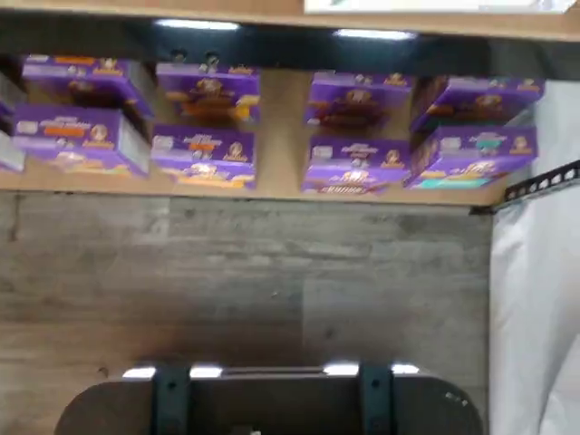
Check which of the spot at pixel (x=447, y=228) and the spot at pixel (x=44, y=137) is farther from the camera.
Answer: I think the spot at pixel (x=447, y=228).
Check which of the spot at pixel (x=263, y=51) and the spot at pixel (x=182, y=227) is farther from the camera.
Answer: I think the spot at pixel (x=182, y=227).
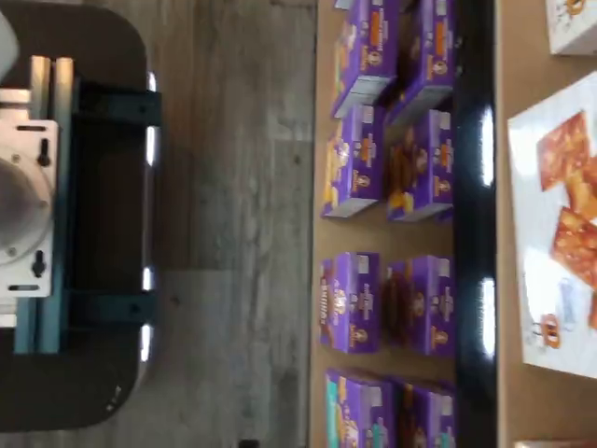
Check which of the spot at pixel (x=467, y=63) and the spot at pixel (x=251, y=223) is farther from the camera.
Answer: I think the spot at pixel (x=251, y=223).
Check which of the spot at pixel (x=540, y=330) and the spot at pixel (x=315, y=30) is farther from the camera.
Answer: I think the spot at pixel (x=315, y=30).
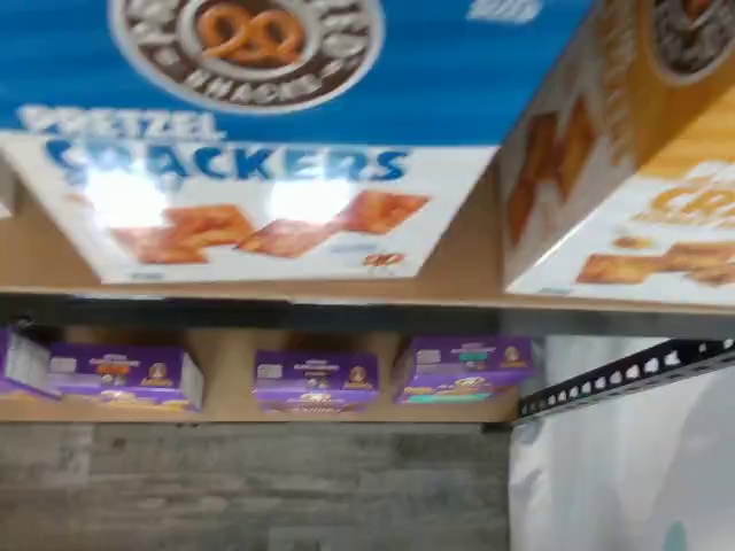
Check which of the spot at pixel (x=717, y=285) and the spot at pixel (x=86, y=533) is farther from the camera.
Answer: I think the spot at pixel (x=86, y=533).
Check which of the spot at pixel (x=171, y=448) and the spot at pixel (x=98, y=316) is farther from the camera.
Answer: I think the spot at pixel (x=171, y=448).
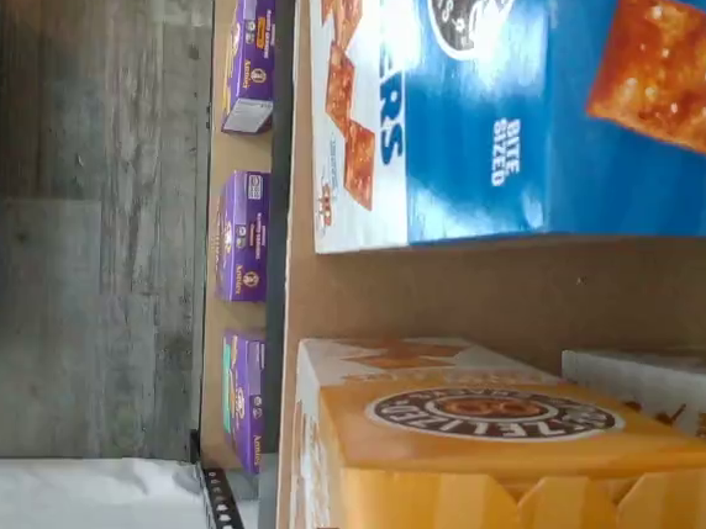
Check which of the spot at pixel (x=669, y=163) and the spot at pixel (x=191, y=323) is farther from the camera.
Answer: I think the spot at pixel (x=191, y=323).
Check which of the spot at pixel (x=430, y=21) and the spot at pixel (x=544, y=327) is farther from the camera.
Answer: I think the spot at pixel (x=544, y=327).
